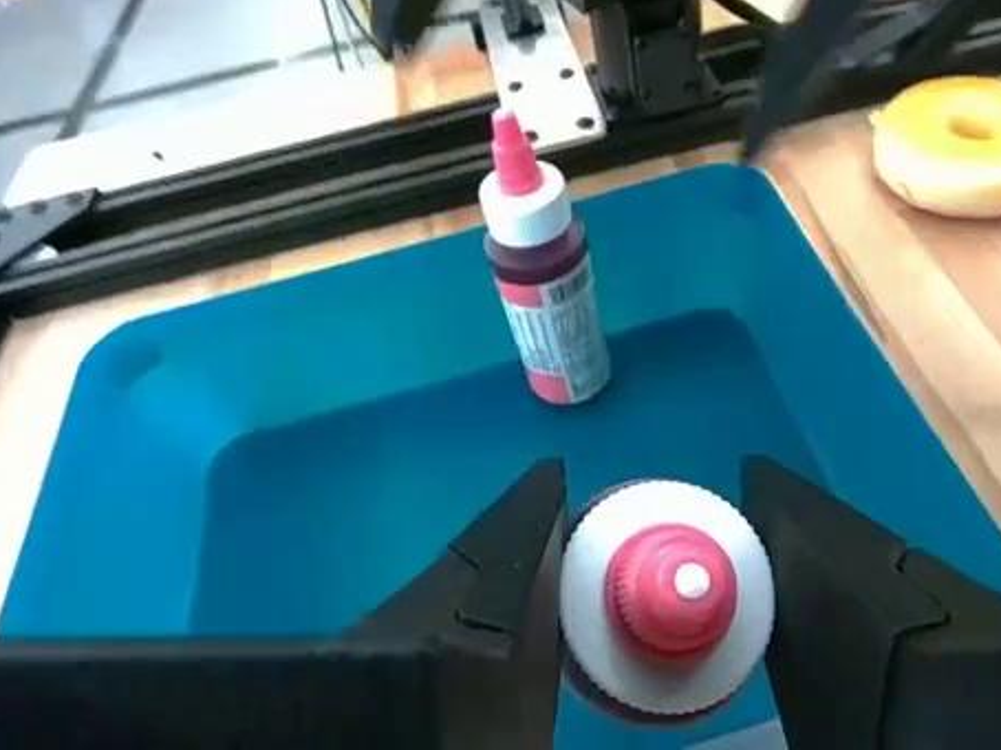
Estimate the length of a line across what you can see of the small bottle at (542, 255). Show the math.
True span ≈ 3.0 cm
Opposite edges: (493, 265), (584, 247)
Apparent span = √((584 − 493)² + (265 − 247)²) = 93 px
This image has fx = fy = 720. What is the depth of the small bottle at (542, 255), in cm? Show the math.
Distance = focal length × true span / apparent span = 720 × 3.0 / 93 = 23.2 cm
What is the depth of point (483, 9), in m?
0.468
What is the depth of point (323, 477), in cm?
28.3
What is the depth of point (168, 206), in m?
0.400
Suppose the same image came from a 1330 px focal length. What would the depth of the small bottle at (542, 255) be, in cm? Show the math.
Distance = focal length × true span / apparent span = 1330 × 3.0 / 93 = 42.9 cm
